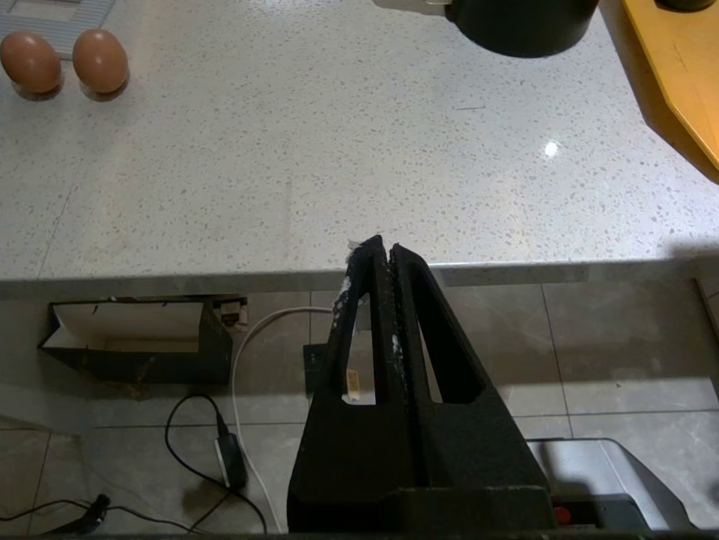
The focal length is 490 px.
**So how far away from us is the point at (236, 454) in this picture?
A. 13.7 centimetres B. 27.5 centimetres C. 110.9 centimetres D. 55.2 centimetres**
C. 110.9 centimetres

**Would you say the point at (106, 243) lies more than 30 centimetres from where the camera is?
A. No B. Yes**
B. Yes

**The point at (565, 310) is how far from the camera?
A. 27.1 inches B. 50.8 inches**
B. 50.8 inches

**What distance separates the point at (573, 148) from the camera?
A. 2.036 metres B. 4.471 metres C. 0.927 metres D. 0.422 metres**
D. 0.422 metres

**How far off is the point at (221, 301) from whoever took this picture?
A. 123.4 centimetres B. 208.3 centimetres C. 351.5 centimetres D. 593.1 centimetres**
A. 123.4 centimetres

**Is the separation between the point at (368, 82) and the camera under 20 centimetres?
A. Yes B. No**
B. No

